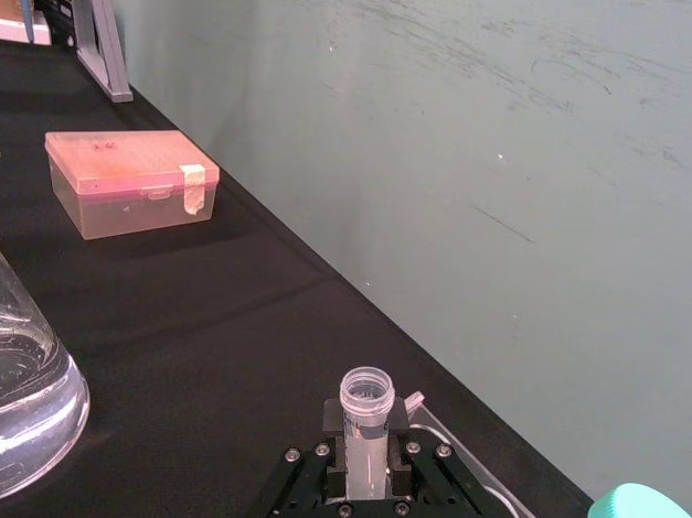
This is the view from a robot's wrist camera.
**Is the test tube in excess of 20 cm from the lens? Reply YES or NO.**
NO.

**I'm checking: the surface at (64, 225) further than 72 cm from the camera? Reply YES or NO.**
NO.

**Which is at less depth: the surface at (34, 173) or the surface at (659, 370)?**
The surface at (34, 173).

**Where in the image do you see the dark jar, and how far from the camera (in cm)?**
I'd need a view that shows the dark jar, and this one doesn't.

